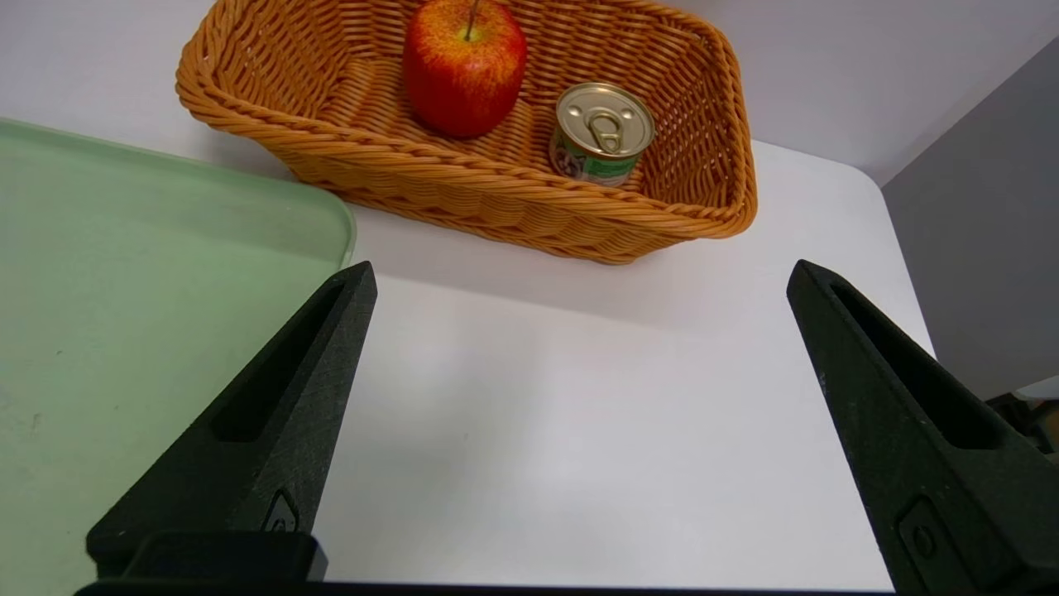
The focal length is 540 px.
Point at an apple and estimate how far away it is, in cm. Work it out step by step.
Position in the image: (465, 40)
Opposite edges: (403, 68), (524, 68)
Apparent span = 524 - 403 = 121 px
Physical span ~ 7.4 cm
Distance from the camera = focal length * physical span / apparent span = 540 * 7.4 / 121 = 33.0 cm
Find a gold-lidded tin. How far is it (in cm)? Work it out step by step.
Position in the image: (605, 131)
Opposite edges: (558, 124), (648, 144)
Apparent span = sqrt((648 - 558)**2 + (144 - 124)**2) = 92 px
Physical span ~ 6.0 cm
Distance from the camera = focal length * physical span / apparent span = 540 * 6.0 / 92 = 35.2 cm
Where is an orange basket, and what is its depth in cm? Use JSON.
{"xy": [288, 73], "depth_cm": 32.0}
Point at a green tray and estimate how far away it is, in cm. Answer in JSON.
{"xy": [167, 251], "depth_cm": 28.9}
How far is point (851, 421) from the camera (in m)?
0.094
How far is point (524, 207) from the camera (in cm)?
29.1
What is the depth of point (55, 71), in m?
0.336
